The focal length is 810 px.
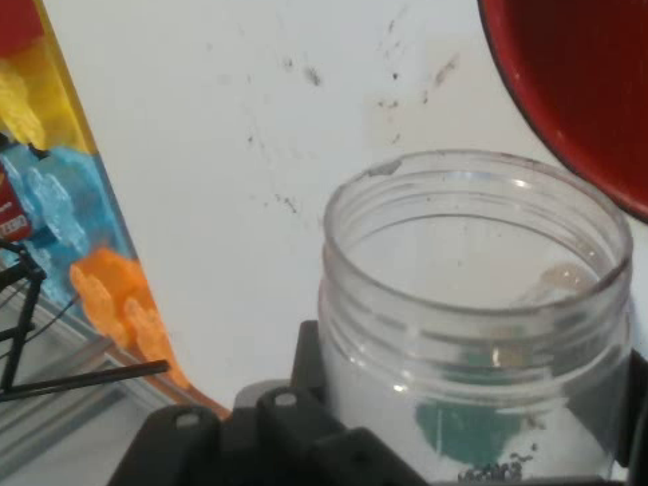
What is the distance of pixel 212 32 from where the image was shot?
1.541 feet

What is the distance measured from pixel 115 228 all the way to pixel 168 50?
19.15 inches

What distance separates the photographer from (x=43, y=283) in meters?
1.16

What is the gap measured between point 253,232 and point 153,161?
0.369 feet

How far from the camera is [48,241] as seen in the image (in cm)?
109.9

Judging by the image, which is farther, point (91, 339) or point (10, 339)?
point (10, 339)

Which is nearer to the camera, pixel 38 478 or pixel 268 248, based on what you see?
pixel 268 248

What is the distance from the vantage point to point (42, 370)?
43.15 inches

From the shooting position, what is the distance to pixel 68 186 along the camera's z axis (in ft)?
3.07

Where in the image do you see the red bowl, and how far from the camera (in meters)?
(579,55), 0.263 meters

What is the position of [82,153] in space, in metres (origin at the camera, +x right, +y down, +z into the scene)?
(-0.280, -0.104, 0.932)

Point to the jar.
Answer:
[474,297]

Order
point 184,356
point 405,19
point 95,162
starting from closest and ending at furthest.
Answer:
point 405,19
point 184,356
point 95,162

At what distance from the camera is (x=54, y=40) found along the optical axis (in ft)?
2.80

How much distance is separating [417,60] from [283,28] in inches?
3.54

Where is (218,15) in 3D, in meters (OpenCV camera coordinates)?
(-0.060, -0.130, 0.457)

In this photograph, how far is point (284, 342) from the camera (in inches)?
23.43

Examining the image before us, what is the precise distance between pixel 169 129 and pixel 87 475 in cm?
60.7

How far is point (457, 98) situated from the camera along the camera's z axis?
1.183ft
